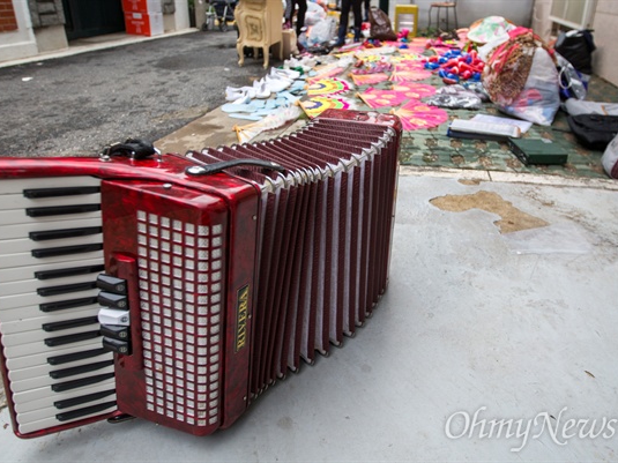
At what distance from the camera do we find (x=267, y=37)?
6.92 m

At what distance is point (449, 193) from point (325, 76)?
3619 mm

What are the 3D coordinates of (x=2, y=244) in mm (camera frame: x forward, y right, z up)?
(1124, -707, -29)

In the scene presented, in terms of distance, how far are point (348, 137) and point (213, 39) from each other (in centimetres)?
905

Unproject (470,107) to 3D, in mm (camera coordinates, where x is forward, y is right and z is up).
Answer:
(5192, 1675, 1281)

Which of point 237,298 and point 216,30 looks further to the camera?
point 216,30

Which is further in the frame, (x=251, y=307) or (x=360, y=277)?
(x=360, y=277)

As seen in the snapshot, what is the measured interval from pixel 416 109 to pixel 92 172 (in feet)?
14.7

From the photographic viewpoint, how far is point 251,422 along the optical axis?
1583 mm

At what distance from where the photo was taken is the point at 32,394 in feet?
4.28

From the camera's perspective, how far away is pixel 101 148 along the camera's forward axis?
13.3ft

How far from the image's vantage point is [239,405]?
4.88 feet

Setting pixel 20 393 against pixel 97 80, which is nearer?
pixel 20 393

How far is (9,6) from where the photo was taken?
286 inches

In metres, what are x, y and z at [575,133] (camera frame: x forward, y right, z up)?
(4.28, 2.27, 0.83)

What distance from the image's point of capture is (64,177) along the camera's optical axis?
112cm

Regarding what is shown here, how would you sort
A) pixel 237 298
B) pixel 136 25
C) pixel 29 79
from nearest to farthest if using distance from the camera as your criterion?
pixel 237 298, pixel 29 79, pixel 136 25

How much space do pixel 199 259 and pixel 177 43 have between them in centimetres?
941

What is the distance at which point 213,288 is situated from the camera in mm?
1207

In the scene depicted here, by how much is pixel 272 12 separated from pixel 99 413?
656 cm

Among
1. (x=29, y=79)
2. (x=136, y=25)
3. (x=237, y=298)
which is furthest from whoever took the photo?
(x=136, y=25)

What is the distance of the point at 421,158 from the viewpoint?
389 centimetres

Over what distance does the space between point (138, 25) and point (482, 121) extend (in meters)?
8.50
